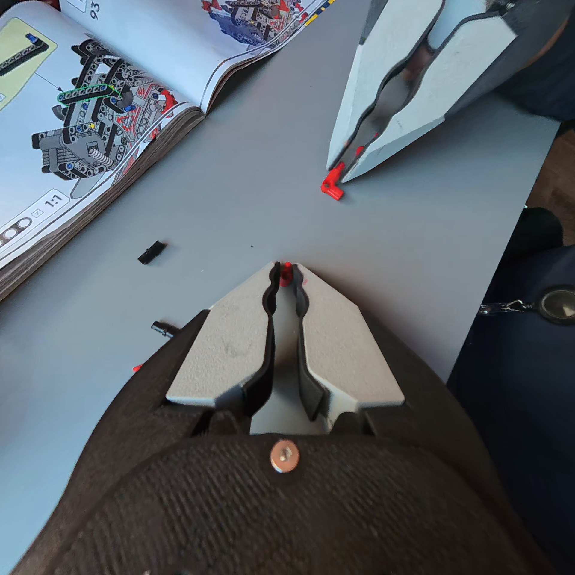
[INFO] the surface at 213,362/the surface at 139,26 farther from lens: surface at 139,26
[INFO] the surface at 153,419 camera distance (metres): 0.060
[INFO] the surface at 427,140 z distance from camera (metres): 0.200
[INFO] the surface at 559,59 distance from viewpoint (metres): 0.177
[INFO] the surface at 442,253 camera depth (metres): 0.176
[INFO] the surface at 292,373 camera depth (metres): 0.141
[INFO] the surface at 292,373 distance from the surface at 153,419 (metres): 0.090
